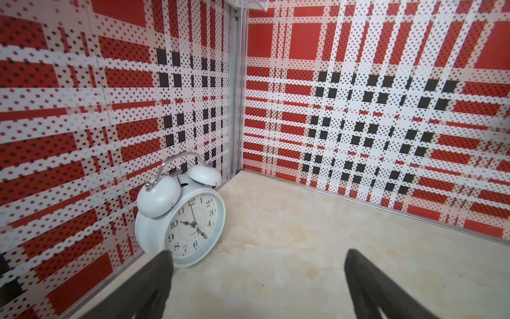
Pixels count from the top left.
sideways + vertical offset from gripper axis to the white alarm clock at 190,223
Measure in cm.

9.0 centimetres left, then 9.7 centimetres down.

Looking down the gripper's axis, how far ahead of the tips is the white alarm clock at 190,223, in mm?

118 millimetres.

